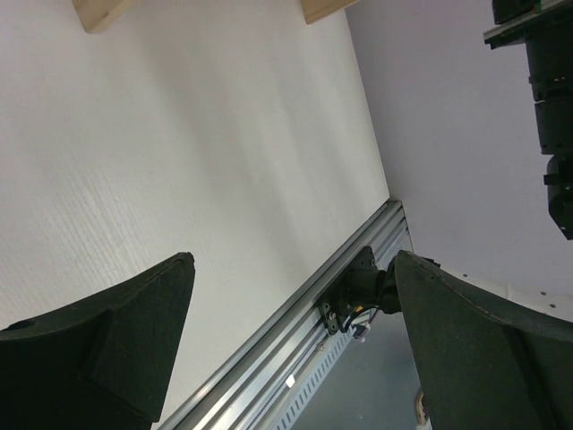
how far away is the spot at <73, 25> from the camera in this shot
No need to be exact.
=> 31cm.
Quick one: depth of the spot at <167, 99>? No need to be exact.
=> 38cm.
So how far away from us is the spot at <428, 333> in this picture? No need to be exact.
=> 11cm.
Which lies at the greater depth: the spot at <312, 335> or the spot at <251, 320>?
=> The spot at <312, 335>.
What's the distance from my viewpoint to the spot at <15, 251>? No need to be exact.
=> 27cm.
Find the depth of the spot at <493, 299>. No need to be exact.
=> 9cm.
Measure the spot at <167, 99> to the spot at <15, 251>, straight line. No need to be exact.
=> 20cm.
